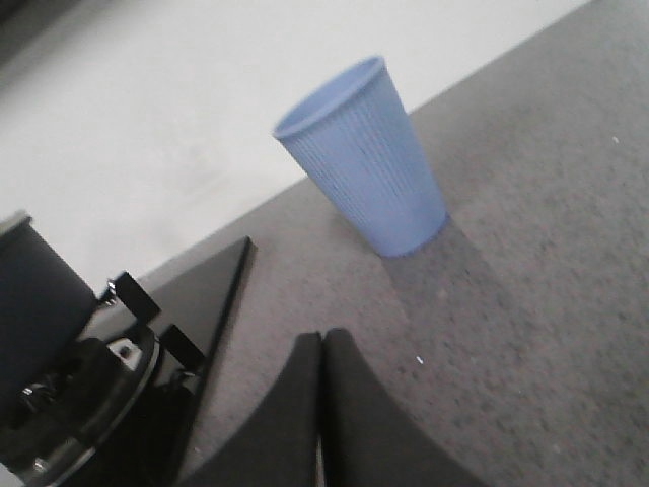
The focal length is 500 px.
Tell me the sideways distance I'd have to cover to line up with the pale blue ribbed cup. Roughly is fine.
Answer: For the pale blue ribbed cup: 11 millimeters to the right.
Is the pale blue ribbed cup beyond where the jaws end up after a 300 millimeters advance along their pointing direction? True or false?
Answer: False
